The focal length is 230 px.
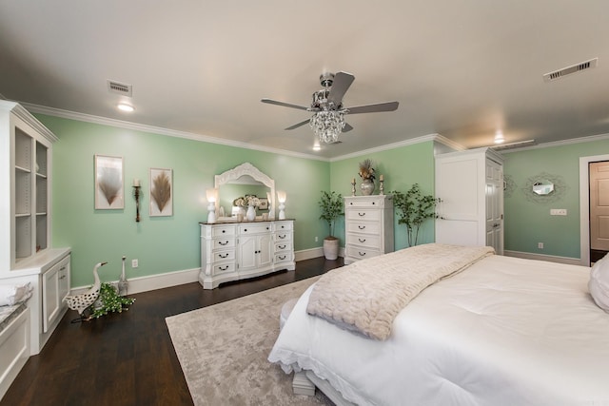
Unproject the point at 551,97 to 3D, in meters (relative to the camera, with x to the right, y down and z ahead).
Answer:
(2.68, -1.15, 2.52)

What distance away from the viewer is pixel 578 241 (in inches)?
161

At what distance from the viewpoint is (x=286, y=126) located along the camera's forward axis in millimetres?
3465

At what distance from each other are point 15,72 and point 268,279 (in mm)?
3599

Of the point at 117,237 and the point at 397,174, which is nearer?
the point at 117,237

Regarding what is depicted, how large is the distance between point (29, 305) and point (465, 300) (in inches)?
128

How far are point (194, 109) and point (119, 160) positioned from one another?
1.37 m

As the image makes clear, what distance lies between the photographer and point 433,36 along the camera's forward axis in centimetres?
162

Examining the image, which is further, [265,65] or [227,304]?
[227,304]

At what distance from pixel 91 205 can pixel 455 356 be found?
4.02 m

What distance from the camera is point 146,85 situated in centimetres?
226

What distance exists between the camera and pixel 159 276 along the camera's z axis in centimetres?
345

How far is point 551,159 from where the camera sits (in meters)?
4.33

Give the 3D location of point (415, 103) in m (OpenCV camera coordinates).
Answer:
(1.28, -1.15, 2.67)

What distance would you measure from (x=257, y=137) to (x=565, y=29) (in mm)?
3488

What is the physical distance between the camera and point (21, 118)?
81.7 inches

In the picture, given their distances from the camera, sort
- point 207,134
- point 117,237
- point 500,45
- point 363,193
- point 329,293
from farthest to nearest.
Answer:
point 363,193, point 207,134, point 117,237, point 500,45, point 329,293

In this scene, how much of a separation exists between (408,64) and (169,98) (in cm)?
241

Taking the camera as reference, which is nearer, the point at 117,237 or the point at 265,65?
the point at 265,65

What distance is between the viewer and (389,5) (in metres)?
1.37

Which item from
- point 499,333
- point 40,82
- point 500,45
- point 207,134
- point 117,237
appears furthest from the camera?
point 207,134

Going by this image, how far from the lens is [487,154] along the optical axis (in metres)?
3.54

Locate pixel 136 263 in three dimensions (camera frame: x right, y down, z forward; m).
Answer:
(-2.39, 0.87, 3.30)
